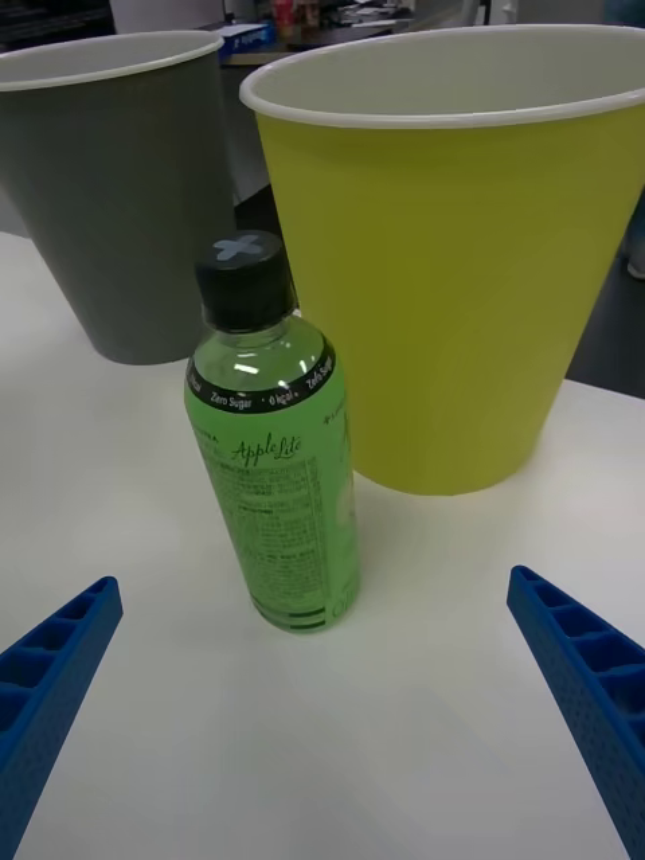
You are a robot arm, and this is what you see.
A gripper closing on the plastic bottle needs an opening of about 5.8cm.
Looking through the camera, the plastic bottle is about 18.7cm away.
